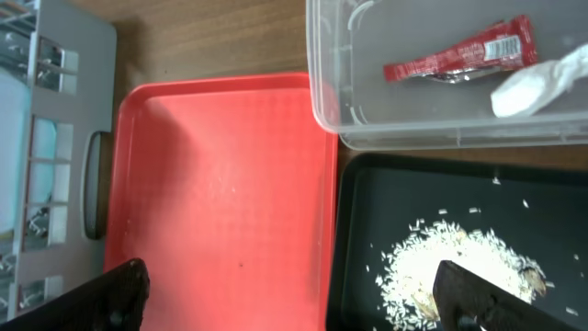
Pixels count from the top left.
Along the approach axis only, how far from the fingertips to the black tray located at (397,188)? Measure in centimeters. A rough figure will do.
Approximately 19cm.
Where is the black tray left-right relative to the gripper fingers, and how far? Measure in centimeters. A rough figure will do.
For the black tray: 11cm to the right.
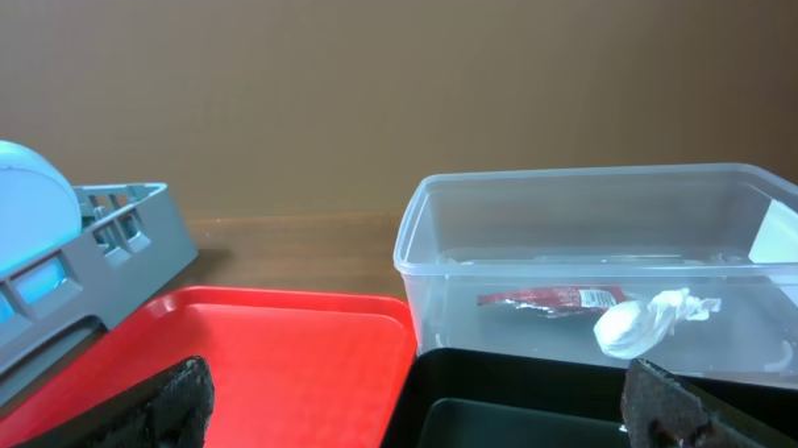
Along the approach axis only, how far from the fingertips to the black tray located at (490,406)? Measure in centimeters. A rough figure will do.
Approximately 15cm.
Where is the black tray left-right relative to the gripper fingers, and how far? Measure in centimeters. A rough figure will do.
For the black tray: 5cm to the right.
